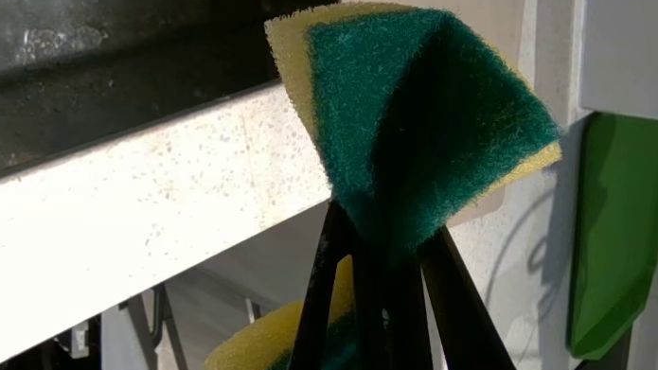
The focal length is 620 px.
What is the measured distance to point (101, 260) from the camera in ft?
1.188

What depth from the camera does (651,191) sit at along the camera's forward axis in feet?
3.134

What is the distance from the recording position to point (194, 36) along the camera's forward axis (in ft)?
1.968

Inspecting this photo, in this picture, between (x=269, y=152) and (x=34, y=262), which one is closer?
(x=34, y=262)

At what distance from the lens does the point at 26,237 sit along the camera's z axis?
1.083 feet

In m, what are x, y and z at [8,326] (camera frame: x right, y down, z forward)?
(-0.176, 0.078, 0.331)

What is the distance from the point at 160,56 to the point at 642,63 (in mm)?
449

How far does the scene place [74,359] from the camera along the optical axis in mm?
1002

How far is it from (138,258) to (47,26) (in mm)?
250

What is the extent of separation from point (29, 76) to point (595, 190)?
675 mm

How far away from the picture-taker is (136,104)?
0.414 metres

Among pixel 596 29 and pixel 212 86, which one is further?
pixel 596 29

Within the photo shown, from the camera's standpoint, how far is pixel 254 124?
42.2 centimetres

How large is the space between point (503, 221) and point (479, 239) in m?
0.048

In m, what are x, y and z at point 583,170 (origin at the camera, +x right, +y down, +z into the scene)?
(0.322, -0.017, 0.784)

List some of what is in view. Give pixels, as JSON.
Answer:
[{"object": "sponge", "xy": [411, 101]}]

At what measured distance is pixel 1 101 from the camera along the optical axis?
45.5cm

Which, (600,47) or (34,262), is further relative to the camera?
(600,47)
